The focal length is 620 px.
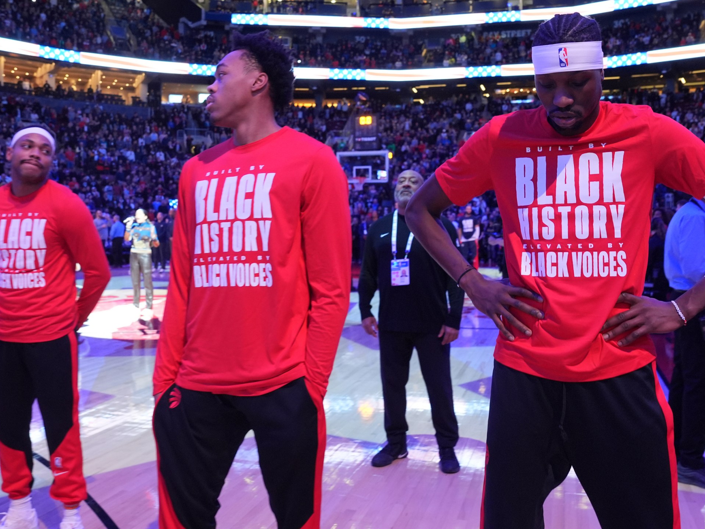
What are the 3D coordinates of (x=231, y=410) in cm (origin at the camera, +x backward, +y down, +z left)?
(-193, 45, 37)

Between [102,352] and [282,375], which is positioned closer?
[282,375]

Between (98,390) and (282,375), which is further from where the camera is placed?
(98,390)

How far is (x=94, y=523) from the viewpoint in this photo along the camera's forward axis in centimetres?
315

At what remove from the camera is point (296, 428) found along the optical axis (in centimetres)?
184

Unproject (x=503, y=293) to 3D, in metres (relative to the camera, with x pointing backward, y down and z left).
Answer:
(-1.79, 0.08, -0.44)

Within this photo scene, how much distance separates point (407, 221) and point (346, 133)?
89.2 ft

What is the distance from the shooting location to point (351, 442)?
4282 millimetres

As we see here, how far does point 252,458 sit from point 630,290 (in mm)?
2899

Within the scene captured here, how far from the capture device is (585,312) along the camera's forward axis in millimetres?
1685

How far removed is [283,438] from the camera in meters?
1.84

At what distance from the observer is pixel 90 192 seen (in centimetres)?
2187

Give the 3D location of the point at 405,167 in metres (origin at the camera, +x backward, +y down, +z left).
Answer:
(-26.71, -4.17, -2.28)

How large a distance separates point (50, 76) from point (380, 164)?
62.0ft

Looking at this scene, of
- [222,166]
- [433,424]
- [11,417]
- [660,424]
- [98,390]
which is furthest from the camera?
[98,390]

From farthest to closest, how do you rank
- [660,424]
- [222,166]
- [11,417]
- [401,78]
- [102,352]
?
[401,78], [102,352], [11,417], [222,166], [660,424]

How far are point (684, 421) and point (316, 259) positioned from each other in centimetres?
291

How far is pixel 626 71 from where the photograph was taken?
3207 cm

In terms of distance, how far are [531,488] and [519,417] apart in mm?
198

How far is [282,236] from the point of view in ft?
6.27

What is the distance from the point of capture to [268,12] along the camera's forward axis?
36071mm

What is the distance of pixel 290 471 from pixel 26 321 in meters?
1.87

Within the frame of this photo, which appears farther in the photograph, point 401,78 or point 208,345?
point 401,78
